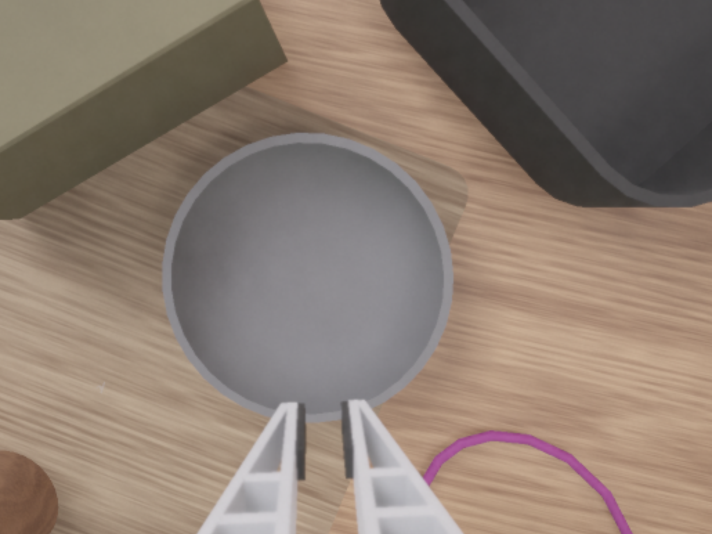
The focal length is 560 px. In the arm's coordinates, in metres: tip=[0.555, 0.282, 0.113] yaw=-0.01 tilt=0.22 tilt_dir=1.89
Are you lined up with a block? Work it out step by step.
Block: at (60, 72)
Where the gripper would land: (337, 331)
Offset right in the image ~ -0.065 m
Offset up in the image ~ 0.079 m
Image right, in the arm's axes = (cos(yaw), sin(yaw)) = (cos(-0.01), sin(-0.01)) = (1.000, -0.010)
Image up, in the arm's axes = (-sin(yaw), cos(yaw)) = (0.010, 1.000)
Move = offset right * image right + offset up * image up = -0.065 * (1.000, -0.010) + 0.079 * (0.010, 1.000) = (-0.064, 0.080) m
Goal = tip + move = (0.555, 0.282) + (-0.064, 0.080) = (0.491, 0.362) m
Distance to move = sqrt((-0.064)**2 + 0.080**2) = 0.102 m
Lined up (within 0.02 m)? 0.102 >= 0.02, so no
